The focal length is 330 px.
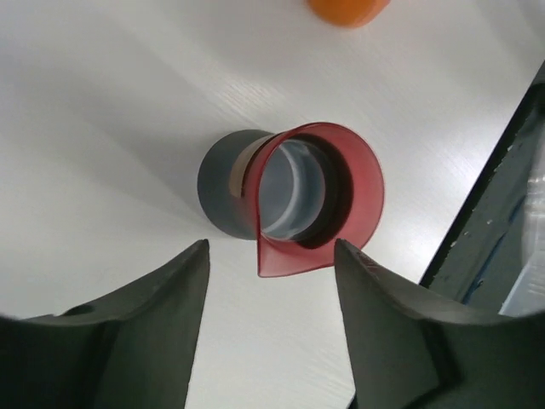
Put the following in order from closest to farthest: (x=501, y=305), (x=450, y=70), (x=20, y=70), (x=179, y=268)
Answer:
(x=179, y=268), (x=20, y=70), (x=450, y=70), (x=501, y=305)

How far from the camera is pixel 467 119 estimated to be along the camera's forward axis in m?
0.363

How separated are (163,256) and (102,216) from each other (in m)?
0.054

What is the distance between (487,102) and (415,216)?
0.157m

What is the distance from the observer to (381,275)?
4.01 inches

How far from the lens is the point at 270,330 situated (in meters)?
0.305

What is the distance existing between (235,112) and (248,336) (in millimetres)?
196

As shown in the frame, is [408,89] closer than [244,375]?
No

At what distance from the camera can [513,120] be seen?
389mm

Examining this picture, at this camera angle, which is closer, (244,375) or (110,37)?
(110,37)

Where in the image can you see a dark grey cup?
[223,183]

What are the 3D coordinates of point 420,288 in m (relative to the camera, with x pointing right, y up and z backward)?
(0.040, -0.023, -0.092)

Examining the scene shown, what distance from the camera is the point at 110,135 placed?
0.244 m

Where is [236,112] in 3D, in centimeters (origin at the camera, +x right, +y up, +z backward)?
(-3.2, 7.8, -27.4)

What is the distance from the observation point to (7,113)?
22.1 centimetres

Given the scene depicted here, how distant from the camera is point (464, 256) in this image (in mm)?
380

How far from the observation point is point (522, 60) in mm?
382

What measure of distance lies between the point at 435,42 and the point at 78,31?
0.322 m
